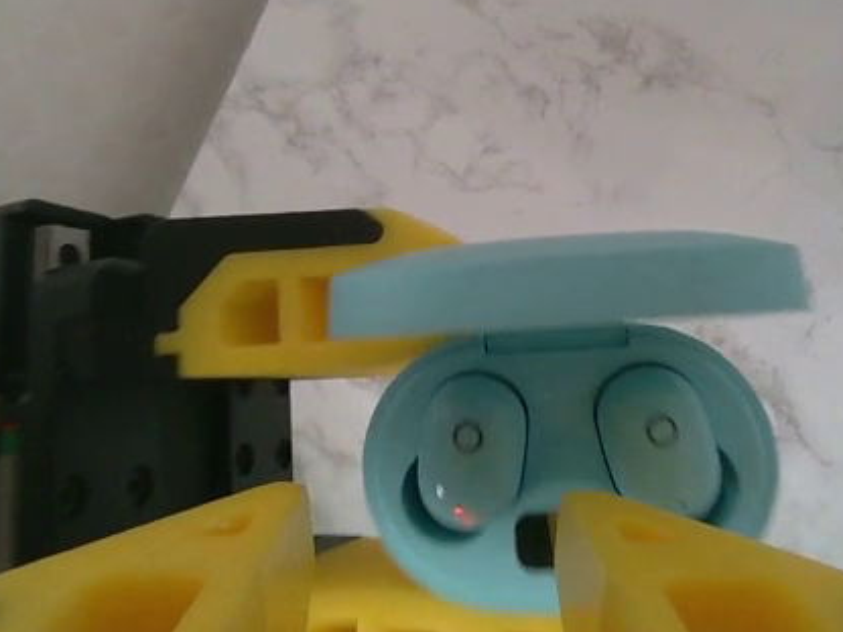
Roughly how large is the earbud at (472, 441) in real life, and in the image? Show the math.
True span ≈ 2.1 cm
Edges: (462, 528), (481, 375)
Span in pixels = √((481 - 462)² + (528 - 375)²) = 154 px
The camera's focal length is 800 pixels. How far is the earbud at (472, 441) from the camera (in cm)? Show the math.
Depth = focal length · true span / span in pixels = 800 · 2.1 / 154 = 10.9 cm
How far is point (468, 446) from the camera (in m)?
0.112
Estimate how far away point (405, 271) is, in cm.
8.9
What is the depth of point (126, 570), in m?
0.070
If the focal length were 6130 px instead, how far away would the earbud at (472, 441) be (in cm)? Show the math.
Depth = focal length · true span / span in pixels = 6130 · 2.1 / 154 = 83.6 cm
